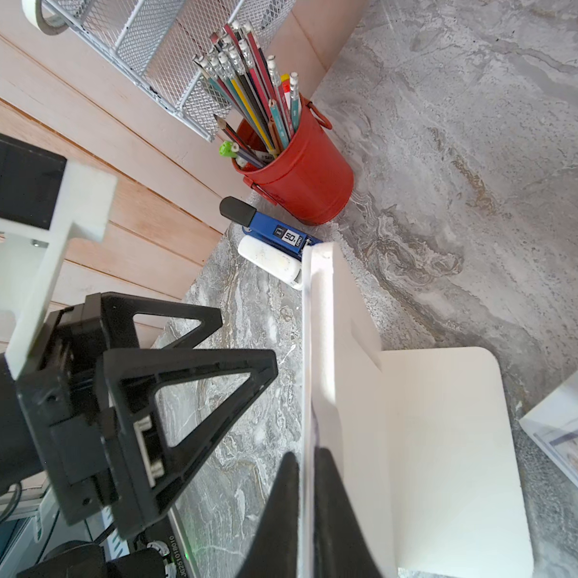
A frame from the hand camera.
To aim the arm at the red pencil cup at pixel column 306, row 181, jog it 1.0 centimetres left and 2.7 centimetres up.
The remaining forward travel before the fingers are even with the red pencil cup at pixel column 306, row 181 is 28.8 centimetres.
